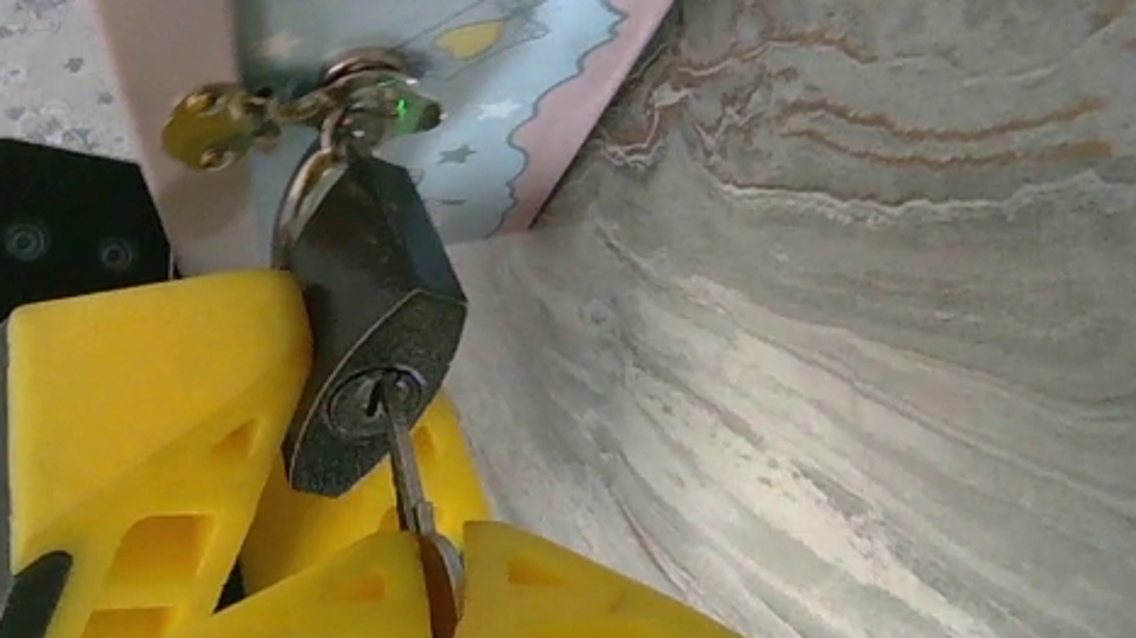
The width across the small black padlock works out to 1.8cm.
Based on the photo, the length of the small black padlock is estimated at 3.8cm.
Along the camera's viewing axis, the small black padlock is 10.8cm out.
